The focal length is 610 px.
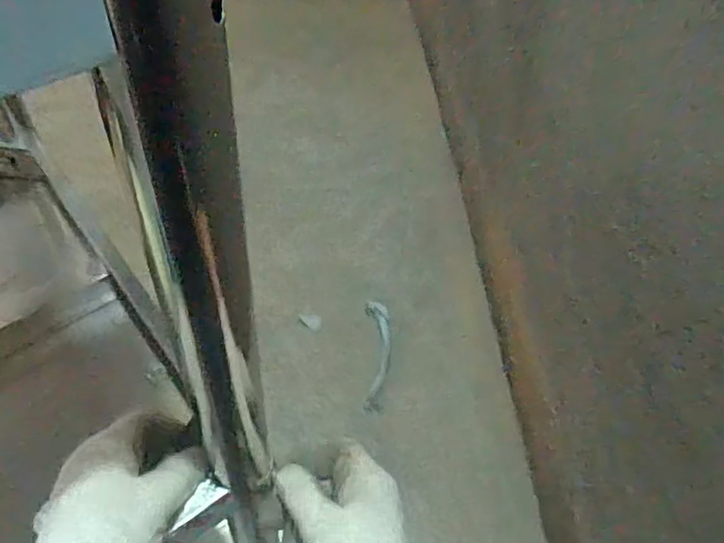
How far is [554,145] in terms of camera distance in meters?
0.70

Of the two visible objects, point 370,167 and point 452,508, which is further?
point 370,167

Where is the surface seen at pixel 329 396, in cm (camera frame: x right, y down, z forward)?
(-4.5, 16.8, 82.2)

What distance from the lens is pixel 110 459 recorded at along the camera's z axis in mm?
322

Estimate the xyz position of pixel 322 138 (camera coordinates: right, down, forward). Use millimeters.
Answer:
(-76, -253, 1156)

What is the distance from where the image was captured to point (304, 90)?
1267mm

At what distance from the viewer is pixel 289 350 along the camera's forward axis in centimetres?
84.8

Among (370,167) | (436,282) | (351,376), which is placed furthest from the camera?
(370,167)

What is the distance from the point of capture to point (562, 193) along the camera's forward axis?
0.68m

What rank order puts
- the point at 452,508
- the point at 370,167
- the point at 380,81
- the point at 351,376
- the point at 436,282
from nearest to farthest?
the point at 452,508 → the point at 351,376 → the point at 436,282 → the point at 370,167 → the point at 380,81

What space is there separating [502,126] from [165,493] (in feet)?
2.35

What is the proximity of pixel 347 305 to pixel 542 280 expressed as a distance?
29.5 centimetres

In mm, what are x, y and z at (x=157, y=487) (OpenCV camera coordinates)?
(-109, 115, 319)

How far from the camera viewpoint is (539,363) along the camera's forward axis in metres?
0.76

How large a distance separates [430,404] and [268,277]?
0.30 meters

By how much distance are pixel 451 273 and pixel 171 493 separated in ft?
2.29

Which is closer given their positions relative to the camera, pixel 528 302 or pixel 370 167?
pixel 528 302

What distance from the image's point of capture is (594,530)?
24.92 inches

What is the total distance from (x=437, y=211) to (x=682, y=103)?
570mm

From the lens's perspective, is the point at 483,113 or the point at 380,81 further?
the point at 380,81

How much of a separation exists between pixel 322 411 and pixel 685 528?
43.9cm

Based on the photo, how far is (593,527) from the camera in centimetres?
63.5

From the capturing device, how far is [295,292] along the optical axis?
3.002ft
